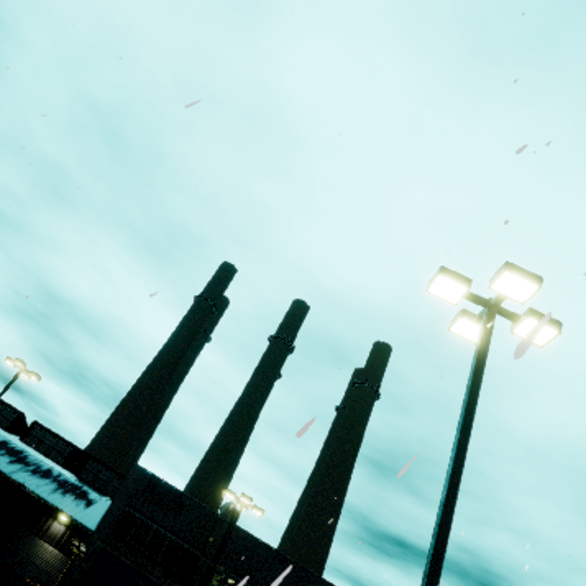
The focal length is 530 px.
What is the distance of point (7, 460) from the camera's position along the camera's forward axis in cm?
4024

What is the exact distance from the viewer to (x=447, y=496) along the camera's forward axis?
8.73 m

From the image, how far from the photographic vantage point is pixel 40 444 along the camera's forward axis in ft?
157

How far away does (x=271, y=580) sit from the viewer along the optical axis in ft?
123

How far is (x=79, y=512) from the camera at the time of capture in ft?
128

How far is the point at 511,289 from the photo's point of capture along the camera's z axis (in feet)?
33.2

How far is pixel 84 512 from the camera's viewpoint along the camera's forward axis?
3952cm

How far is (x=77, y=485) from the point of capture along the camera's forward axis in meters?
43.8

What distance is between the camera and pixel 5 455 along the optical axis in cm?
4095
